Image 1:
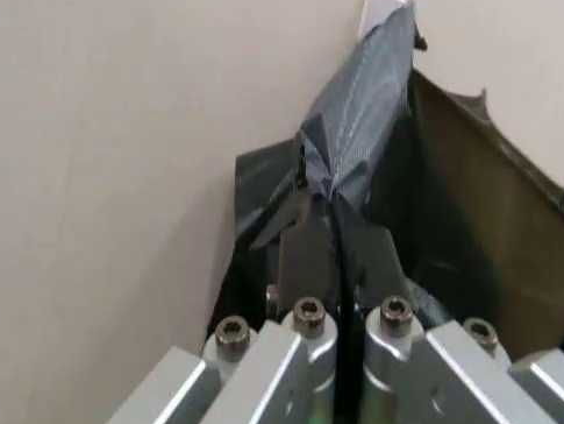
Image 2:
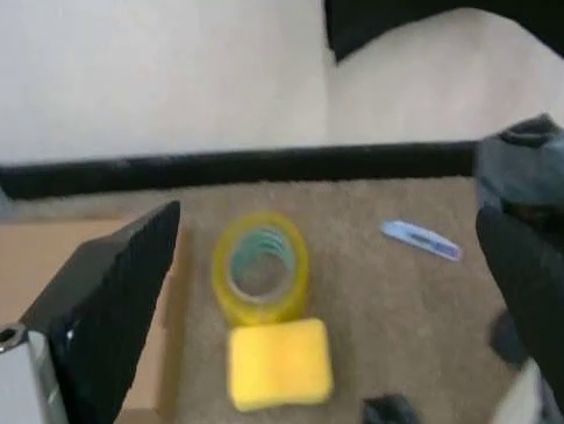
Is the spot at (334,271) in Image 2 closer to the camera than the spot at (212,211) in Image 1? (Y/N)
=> N
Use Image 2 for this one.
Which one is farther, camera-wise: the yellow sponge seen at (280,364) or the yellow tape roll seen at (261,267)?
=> yellow tape roll
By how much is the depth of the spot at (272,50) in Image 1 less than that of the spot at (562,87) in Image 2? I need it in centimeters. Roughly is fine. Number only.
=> 11
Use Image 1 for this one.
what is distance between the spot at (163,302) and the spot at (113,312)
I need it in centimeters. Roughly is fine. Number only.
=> 4
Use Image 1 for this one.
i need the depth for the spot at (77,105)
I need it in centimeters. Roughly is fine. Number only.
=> 32
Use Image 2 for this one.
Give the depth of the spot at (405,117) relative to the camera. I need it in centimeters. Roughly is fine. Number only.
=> 51
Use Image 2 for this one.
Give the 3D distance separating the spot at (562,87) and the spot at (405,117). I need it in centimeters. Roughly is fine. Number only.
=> 20
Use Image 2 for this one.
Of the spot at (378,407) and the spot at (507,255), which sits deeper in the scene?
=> spot at (378,407)
